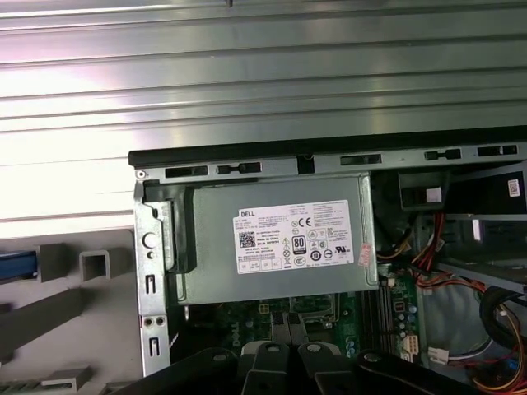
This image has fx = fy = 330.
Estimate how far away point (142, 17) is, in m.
0.382
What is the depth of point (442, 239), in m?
0.364
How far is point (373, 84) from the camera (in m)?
0.385
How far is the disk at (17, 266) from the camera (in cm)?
31.8
